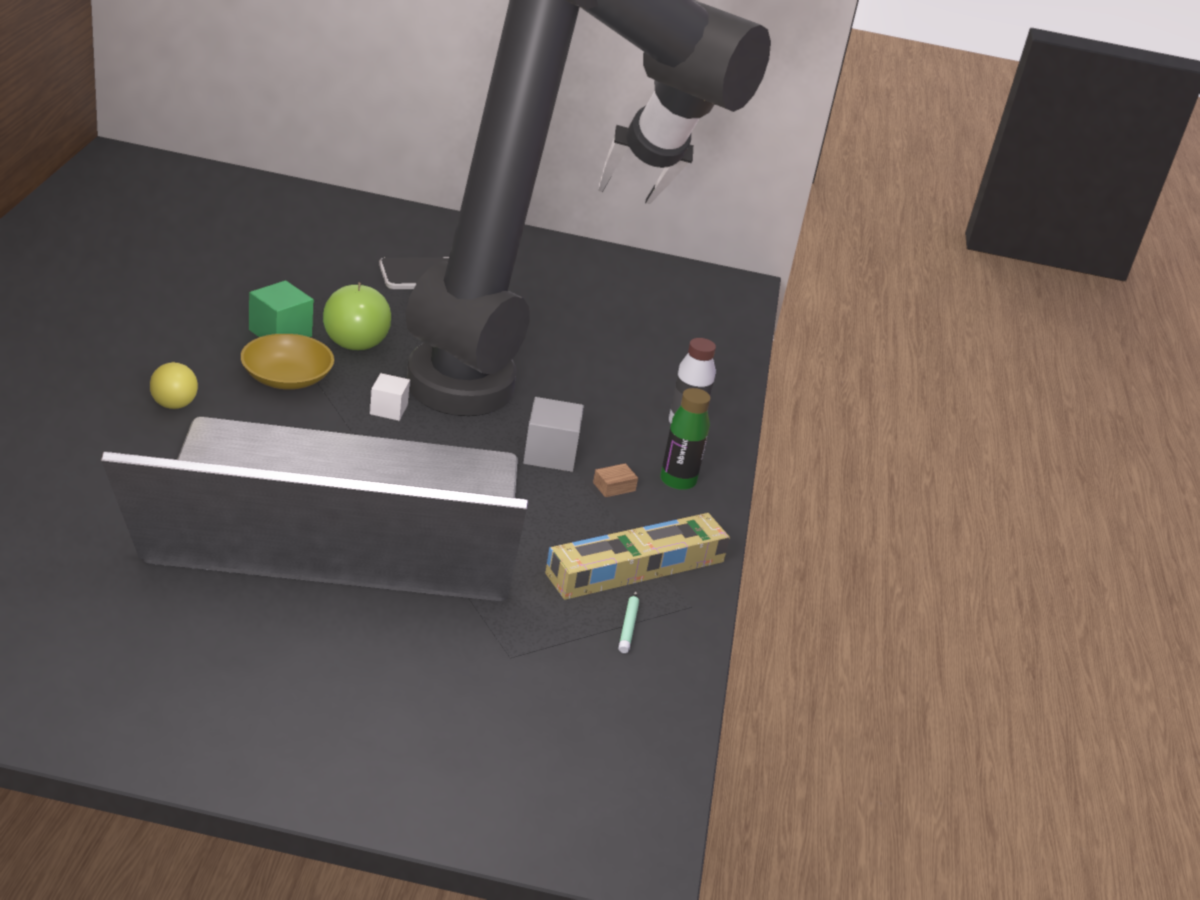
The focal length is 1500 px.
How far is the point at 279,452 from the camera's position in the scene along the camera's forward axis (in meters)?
1.596

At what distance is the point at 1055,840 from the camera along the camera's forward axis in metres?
2.503

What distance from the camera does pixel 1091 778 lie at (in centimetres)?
263.6

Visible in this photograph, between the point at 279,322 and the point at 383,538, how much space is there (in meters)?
0.508

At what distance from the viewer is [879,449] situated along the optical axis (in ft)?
11.197

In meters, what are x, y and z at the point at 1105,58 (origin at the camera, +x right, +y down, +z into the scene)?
(1.352, -1.047, 4.000)

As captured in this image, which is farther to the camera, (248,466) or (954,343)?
(954,343)

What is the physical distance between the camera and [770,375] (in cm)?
361.2

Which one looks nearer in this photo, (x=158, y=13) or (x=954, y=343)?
(x=158, y=13)

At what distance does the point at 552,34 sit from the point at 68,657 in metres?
0.778

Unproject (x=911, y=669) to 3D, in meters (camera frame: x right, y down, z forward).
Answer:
(0.584, 0.412, 2.805)

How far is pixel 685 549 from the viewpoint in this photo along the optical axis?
5.019ft

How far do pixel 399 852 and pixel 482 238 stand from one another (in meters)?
0.708

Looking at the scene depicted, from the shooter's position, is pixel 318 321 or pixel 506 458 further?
pixel 318 321

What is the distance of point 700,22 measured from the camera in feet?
5.237

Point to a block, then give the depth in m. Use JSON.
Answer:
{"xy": [615, 480], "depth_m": 1.635}

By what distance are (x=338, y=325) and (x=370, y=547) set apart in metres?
0.469

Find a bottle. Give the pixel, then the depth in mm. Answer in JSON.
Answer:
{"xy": [686, 441], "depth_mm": 1633}

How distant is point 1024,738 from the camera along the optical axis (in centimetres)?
269.6
